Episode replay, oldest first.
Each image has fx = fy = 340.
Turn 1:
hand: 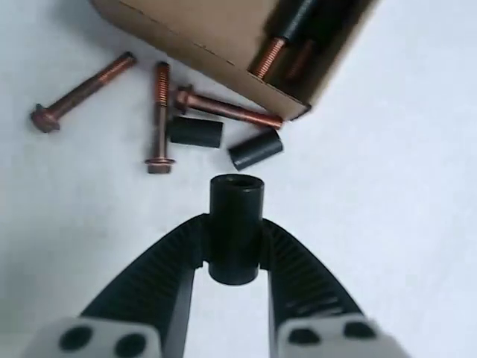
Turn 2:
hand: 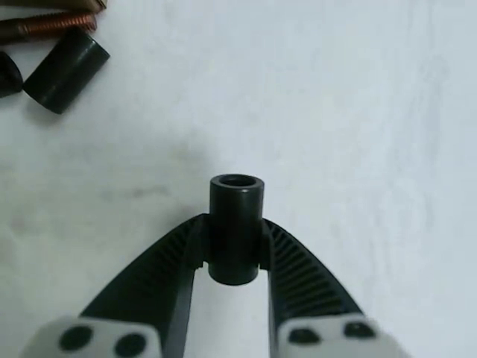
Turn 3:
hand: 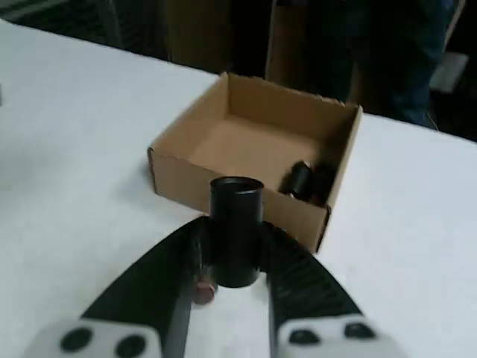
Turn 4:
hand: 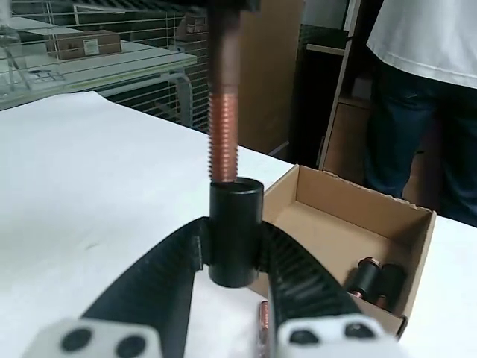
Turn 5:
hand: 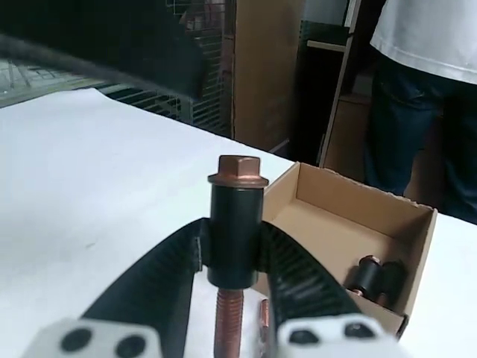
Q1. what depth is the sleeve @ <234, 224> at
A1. around 133 mm

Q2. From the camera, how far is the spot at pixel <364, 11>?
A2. around 1132 mm

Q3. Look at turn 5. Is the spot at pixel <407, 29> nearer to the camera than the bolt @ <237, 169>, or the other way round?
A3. the bolt @ <237, 169>

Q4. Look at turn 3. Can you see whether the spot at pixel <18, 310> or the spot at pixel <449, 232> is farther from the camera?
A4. the spot at pixel <449, 232>

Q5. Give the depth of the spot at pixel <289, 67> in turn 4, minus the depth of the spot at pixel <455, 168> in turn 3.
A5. 1223 mm

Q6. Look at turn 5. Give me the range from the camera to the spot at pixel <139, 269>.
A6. around 105 mm

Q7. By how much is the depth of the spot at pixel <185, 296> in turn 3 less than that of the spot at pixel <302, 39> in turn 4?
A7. 1600 mm

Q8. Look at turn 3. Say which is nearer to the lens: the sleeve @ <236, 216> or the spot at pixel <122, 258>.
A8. the sleeve @ <236, 216>

